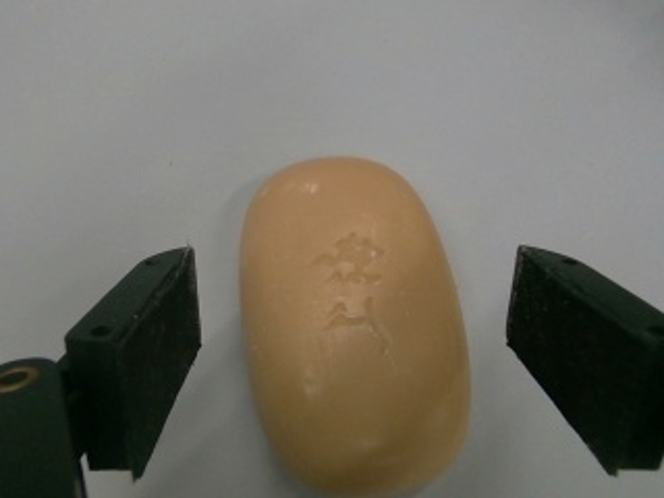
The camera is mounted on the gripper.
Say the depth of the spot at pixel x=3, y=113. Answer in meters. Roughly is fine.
From where the picture was taken, the spot at pixel x=3, y=113 is about 0.15 meters away.
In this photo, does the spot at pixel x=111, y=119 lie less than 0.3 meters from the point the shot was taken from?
yes
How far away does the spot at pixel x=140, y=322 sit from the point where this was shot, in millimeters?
From the lens, the spot at pixel x=140, y=322 is about 69 millimeters away.
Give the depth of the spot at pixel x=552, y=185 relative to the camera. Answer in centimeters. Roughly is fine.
Measured from the camera, the spot at pixel x=552, y=185 is 16 centimeters away.
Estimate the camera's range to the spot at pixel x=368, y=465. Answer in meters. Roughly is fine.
The spot at pixel x=368, y=465 appears at a camera distance of 0.10 meters.
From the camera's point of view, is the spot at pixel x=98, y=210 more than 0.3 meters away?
no
